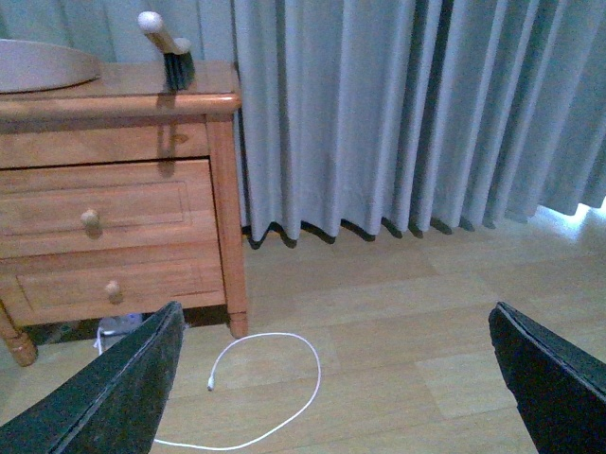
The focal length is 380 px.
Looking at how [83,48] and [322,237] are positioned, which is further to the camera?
[322,237]

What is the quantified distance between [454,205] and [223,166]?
75.7 centimetres

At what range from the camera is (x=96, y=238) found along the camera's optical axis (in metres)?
0.60

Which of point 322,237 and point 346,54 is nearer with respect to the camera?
point 346,54

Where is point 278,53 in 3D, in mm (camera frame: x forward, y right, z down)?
(819, -52, -389)

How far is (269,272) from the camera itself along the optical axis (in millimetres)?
1057

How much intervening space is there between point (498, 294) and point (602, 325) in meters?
0.24

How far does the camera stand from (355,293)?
1002 millimetres

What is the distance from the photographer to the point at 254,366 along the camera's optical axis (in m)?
0.76

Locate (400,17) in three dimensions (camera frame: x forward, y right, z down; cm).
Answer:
(82.2, 21.4, -47.1)

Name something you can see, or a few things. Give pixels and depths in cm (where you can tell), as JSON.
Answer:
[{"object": "white cable", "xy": [319, 373]}, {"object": "brush", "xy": [171, 52], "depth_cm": 58.6}]

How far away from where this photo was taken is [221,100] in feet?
1.71

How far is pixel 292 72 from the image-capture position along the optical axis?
2.676 feet

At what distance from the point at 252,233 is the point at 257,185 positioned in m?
0.14

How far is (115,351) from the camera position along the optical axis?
0.08 meters

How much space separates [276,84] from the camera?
85.5 centimetres

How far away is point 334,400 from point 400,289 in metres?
0.41

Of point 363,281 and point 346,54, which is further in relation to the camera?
point 363,281
